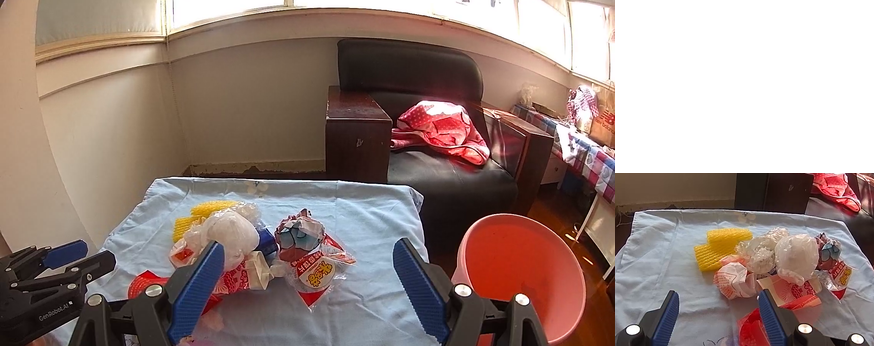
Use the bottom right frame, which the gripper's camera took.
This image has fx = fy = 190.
[INFO] breadth of the crumpled white-and-orange wrapper at [732, 281] (centimeters): 6
[INFO] deeper object, the red snack packet at [751, 332] vs the crumpled white-and-orange wrapper at [732, 281]: crumpled white-and-orange wrapper
[INFO] 3D distance between the crumpled white-and-orange wrapper at [732, 281] and the light blue cloth at [661, 260] (centimeters): 14
